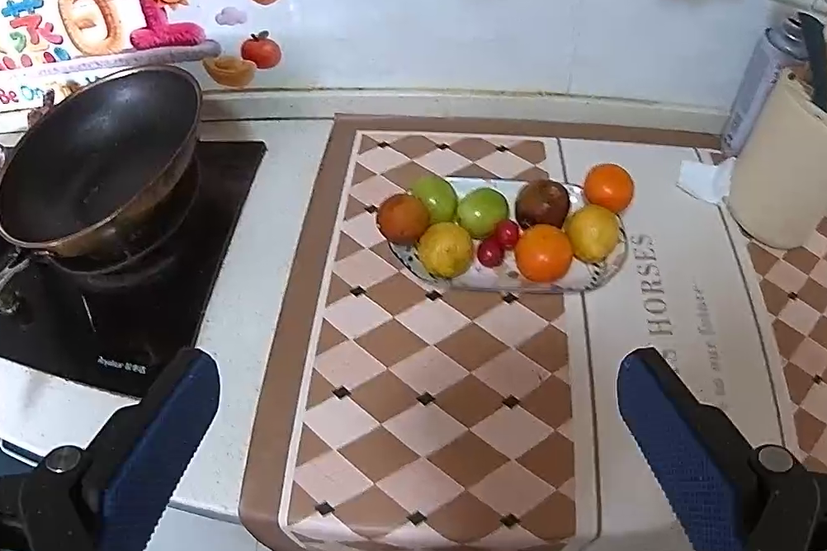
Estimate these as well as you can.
the small round fruit at (542, 254) ↔ the pan at (88, 186) distance ... 588 millimetres.
the small round fruit at (542, 254) breadth ... 61 millimetres.
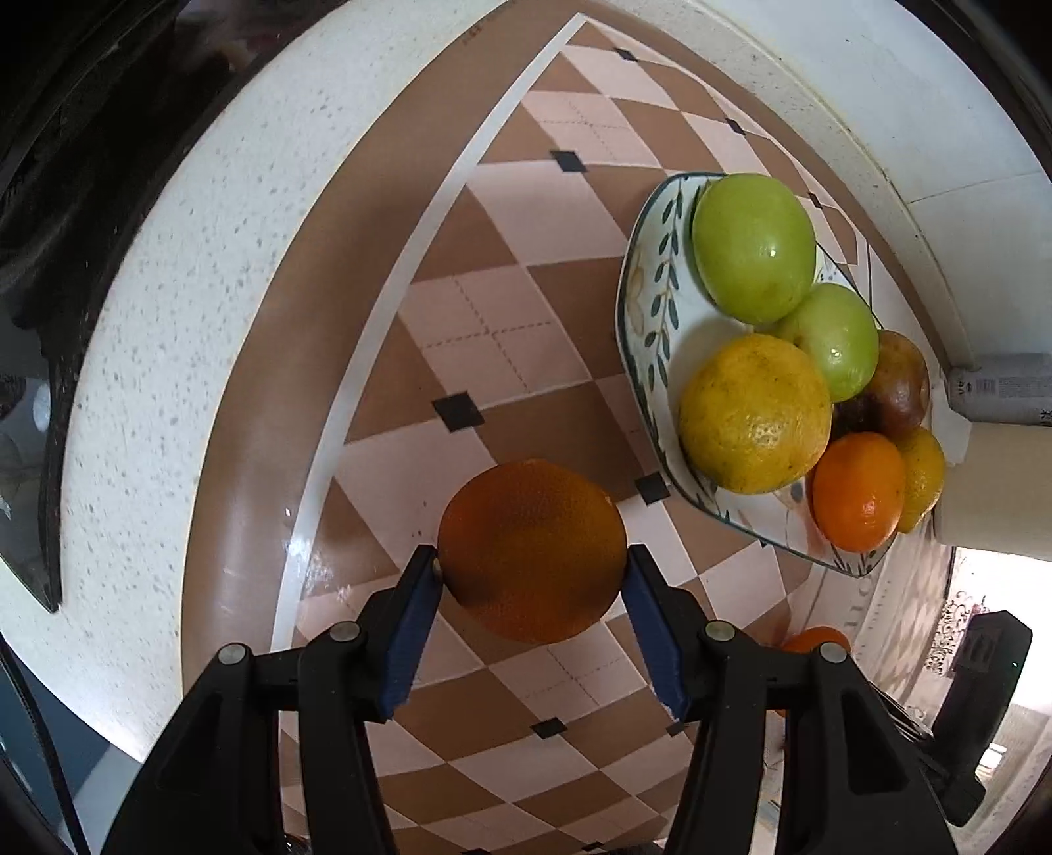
the orange at (531, 541) ↔ the patterned oval plate at (670, 327) distance ... 104 millimetres.
the orange at (531, 541) breadth ... 51 millimetres.
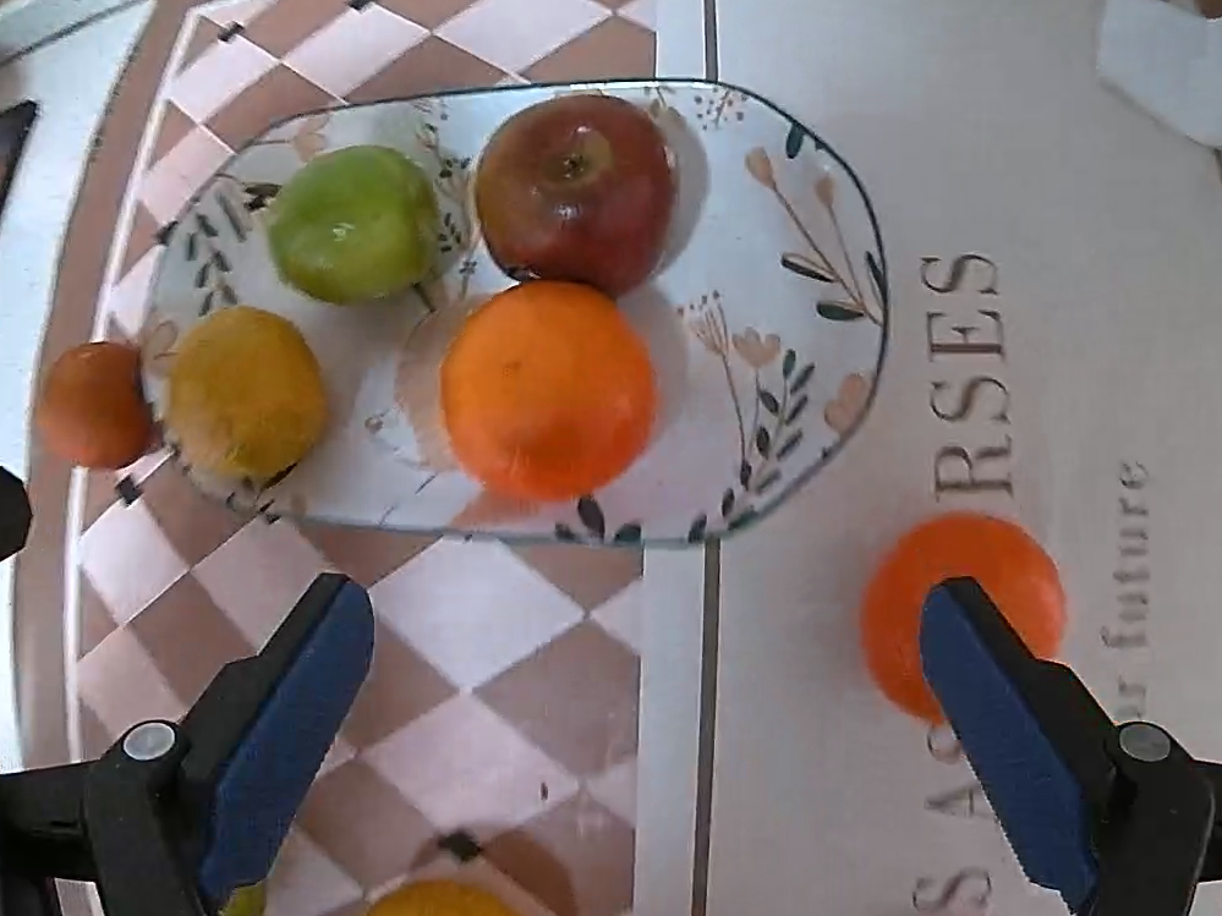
the dull orange at (542, 382) ↔ the oval patterned plate at (760, 316) distance ... 83 millimetres.
the dull orange at (542, 382) breadth ... 61 millimetres.
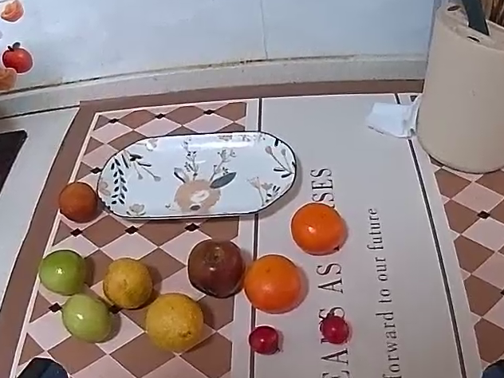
the oval patterned plate at (199, 174) ↔ the small red tomato at (261, 340) distance ... 278 millimetres.
